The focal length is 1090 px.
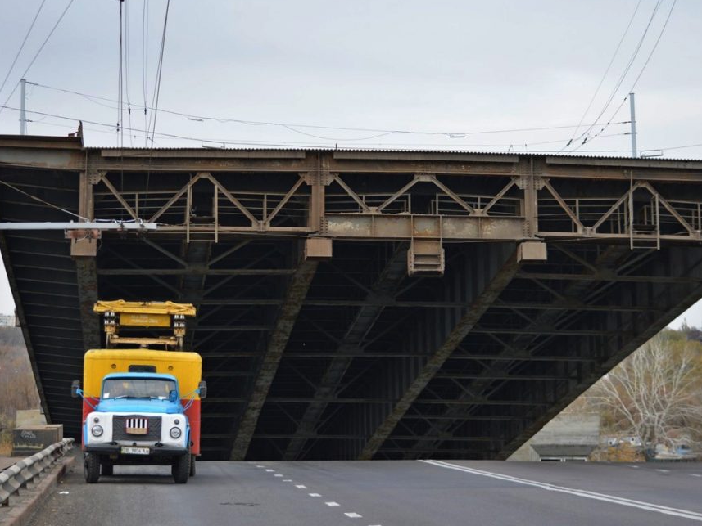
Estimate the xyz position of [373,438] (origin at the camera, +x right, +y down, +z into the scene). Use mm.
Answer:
(923, 7346, 45399)

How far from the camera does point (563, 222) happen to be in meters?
36.0

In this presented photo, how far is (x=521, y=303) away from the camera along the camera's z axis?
3658 cm

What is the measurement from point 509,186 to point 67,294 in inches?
608

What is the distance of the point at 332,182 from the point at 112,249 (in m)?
8.35

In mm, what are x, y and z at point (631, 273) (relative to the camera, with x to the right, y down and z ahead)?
(9954, 377, 38522)

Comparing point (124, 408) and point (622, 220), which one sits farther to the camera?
point (622, 220)

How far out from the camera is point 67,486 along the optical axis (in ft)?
64.6

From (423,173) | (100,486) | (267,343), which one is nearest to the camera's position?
(100,486)

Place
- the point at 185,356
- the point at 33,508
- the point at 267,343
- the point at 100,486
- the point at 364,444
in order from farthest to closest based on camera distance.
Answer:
the point at 364,444
the point at 267,343
the point at 185,356
the point at 100,486
the point at 33,508

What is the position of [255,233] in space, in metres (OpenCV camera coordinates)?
(-2.68, -0.83, 30.71)

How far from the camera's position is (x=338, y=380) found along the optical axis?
42.7 metres

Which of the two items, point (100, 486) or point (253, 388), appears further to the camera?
point (253, 388)

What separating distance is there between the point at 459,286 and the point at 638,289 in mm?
6467

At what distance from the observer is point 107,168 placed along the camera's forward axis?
3067cm

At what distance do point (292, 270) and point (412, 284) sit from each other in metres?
5.40

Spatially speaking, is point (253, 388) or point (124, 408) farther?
point (253, 388)

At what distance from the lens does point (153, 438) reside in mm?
20340

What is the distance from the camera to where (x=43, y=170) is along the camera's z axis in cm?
3134

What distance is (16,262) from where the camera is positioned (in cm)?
3505

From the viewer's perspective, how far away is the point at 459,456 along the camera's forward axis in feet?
169

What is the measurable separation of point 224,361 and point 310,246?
13260mm

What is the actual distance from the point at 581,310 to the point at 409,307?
6.16 meters
